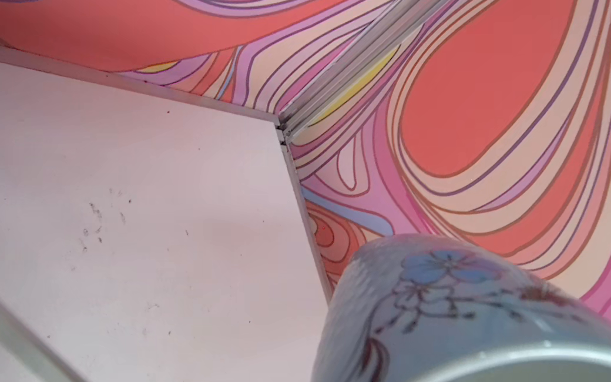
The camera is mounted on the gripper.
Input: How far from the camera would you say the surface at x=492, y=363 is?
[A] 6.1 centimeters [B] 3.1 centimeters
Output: A
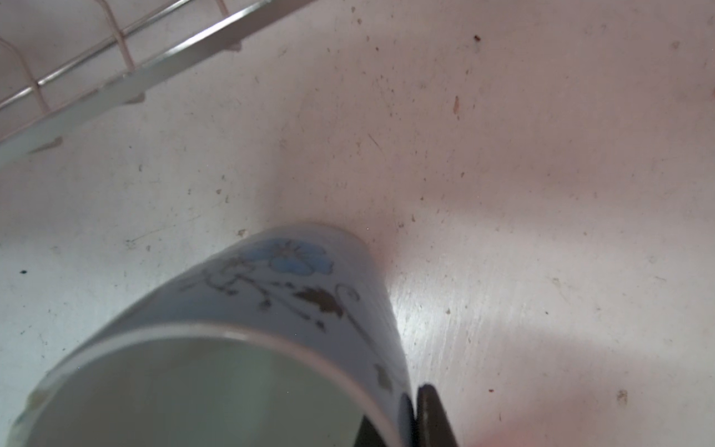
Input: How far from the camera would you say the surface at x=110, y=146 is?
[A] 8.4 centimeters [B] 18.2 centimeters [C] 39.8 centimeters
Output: B
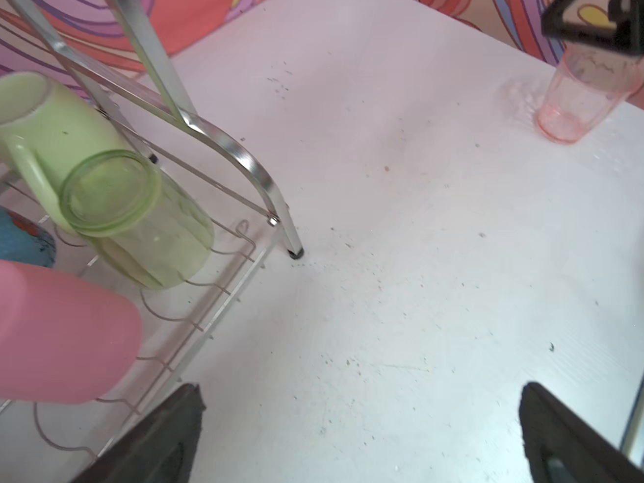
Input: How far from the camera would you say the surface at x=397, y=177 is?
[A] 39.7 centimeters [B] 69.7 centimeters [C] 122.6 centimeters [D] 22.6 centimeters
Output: A
